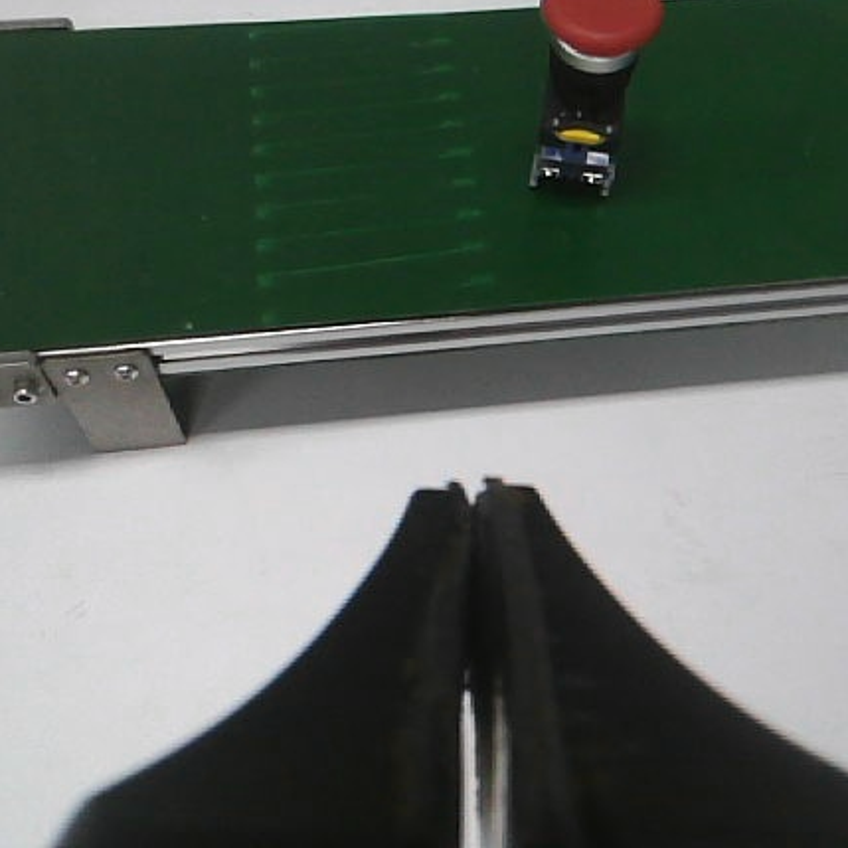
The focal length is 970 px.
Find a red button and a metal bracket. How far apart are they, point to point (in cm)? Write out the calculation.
Red button: at (599, 6), depth: about 29.5 cm
Metal bracket: at (111, 392), depth: about 33.1 cm
Gap in the image plane: about 20.1 cm
Depth gap = 33.1 - 29.5 = 3.6 cm
Total distance = sqrt(gap in the image plane^2 + depth gap^2) = sqrt(20.1^2 + 3.6^2) = 20.4 cm
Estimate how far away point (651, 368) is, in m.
0.399
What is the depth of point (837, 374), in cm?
40.1
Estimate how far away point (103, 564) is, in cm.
34.7
